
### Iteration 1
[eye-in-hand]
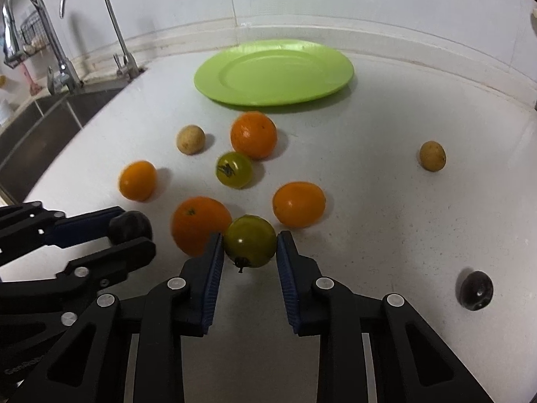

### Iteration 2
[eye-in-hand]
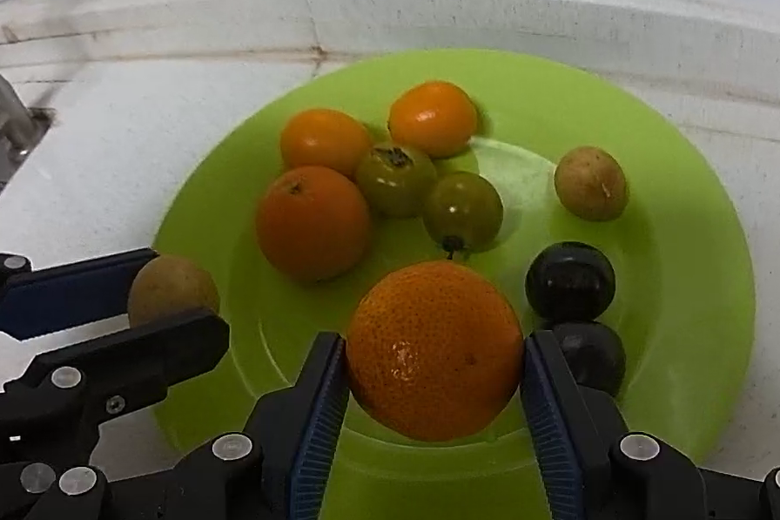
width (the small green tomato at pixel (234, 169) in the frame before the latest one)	1 inch
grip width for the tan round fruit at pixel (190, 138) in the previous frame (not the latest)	1 inch
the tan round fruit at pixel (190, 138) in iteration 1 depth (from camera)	8 inches
